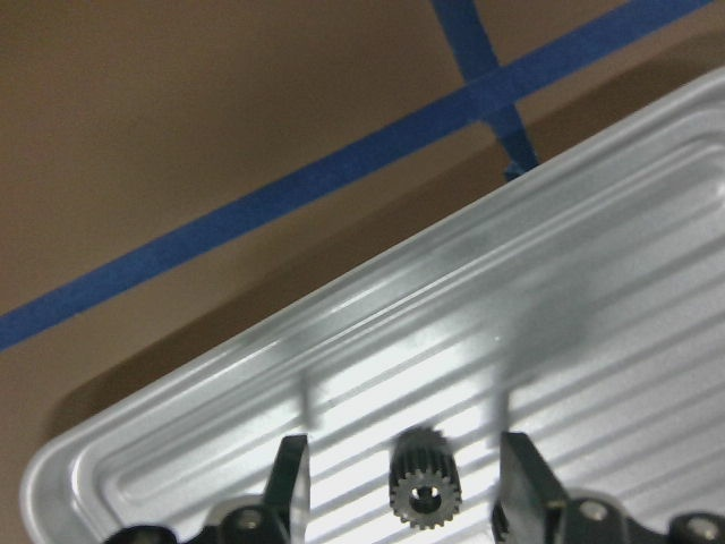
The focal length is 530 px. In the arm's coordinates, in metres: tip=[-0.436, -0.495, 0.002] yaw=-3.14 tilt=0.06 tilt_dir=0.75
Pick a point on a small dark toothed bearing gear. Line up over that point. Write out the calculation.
Small dark toothed bearing gear: at (424, 475)
Spot straight below the gripper: (403, 461)
Offset right in the picture ≈ 0.005 m
Offset up in the picture ≈ 0.000 m
Picture right, in the arm's axes = (cos(yaw), sin(yaw)) = (cos(-3.14), sin(-3.14)) = (-1.000, -0.002)
Picture up, in the arm's axes = (-sin(yaw), cos(yaw)) = (0.002, -1.000)
Move = offset right × picture right + offset up × picture up = 0.005 × (-1.000, -0.002) + 0.000 × (0.002, -1.000) = (-0.005, 0.000) m
Goal = tip + move = (-0.436, -0.495) + (-0.005, 0.000) = (-0.441, -0.495) m
Length of the move = √((-0.005)² + 0.000²) = 0.005 m
Lined up to begin with (within 0.02 m)? 0.005 < 0.02, so yes
